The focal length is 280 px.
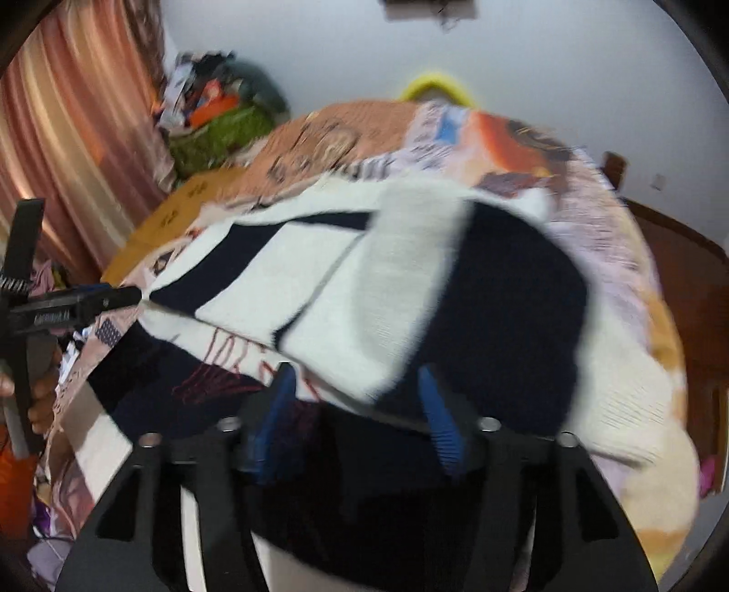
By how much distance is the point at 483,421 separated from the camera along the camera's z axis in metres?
0.076

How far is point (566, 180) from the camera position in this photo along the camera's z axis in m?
0.312

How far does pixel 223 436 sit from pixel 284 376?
0.121 feet

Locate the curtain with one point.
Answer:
(68, 150)

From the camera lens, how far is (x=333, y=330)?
0.611 feet

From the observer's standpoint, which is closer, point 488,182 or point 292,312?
point 292,312

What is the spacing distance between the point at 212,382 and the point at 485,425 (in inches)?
7.19

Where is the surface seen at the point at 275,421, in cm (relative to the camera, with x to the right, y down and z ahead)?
(-2.4, 3.5, 7.7)

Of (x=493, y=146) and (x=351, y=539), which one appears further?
(x=493, y=146)

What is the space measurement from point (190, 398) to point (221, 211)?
0.443 m

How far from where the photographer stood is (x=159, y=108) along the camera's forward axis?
115.2cm

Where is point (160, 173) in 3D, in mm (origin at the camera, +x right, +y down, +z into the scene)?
(-1234, -819, 1318)

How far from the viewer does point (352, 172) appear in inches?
14.61

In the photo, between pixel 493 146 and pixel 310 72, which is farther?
pixel 310 72

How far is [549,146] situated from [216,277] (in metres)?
0.592

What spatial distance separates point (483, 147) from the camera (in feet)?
1.388

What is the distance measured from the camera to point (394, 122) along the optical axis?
520 mm

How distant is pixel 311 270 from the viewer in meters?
0.232
